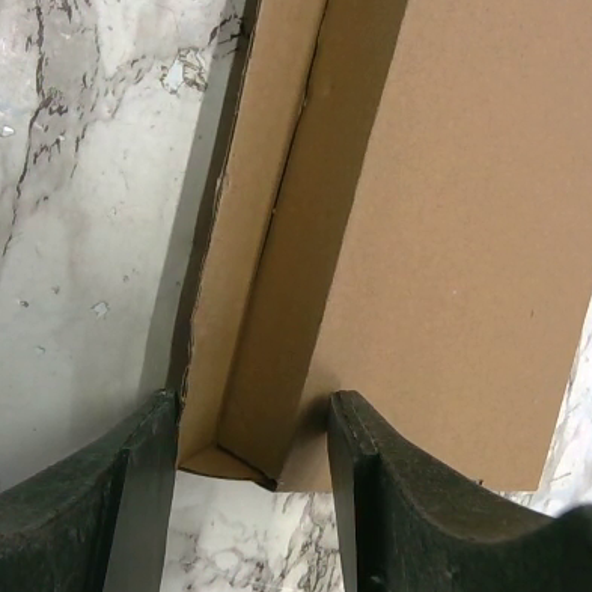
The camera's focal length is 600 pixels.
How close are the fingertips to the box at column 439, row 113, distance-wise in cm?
8.8
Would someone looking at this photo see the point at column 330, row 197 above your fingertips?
yes
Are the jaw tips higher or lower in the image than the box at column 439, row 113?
lower
